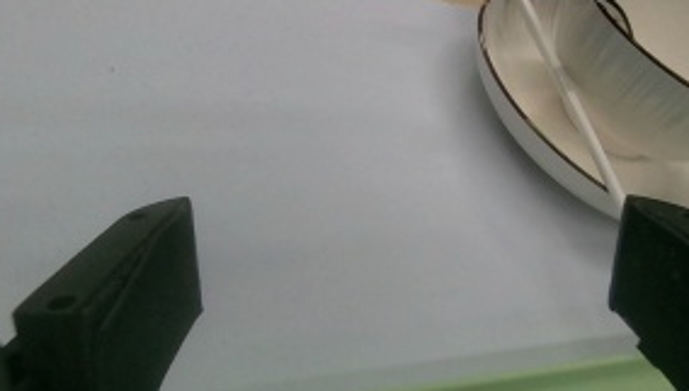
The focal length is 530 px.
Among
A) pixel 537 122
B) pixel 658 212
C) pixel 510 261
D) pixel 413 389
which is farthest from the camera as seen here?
pixel 537 122

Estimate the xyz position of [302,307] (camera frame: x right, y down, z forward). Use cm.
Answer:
(-1.5, 3.9, 18.4)

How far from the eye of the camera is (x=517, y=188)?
0.257 meters

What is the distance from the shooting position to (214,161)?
0.681 ft

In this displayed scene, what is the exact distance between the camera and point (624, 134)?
25.0 centimetres

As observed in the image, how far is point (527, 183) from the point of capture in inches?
10.28

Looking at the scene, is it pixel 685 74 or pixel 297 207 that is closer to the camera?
pixel 297 207

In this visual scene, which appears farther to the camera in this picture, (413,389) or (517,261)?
(517,261)

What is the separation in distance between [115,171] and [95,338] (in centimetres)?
14.2

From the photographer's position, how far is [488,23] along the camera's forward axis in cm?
28.9

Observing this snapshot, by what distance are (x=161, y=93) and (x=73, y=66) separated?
0.035 metres

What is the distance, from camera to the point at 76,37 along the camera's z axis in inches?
8.70

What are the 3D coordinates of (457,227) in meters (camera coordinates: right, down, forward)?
(0.050, 0.014, 0.230)

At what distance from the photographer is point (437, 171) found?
9.66 inches

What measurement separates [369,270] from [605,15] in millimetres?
153

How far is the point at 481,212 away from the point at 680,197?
0.405 ft

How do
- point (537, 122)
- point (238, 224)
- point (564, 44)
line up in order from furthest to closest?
point (537, 122)
point (564, 44)
point (238, 224)

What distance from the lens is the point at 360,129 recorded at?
24.4 cm

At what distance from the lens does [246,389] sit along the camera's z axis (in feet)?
0.530

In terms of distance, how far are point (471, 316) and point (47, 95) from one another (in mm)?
183

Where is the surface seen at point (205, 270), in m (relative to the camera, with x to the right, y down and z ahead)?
(-0.047, 0.026, 0.180)

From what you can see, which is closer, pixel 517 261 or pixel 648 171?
pixel 517 261

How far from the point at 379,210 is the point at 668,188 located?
17.4cm
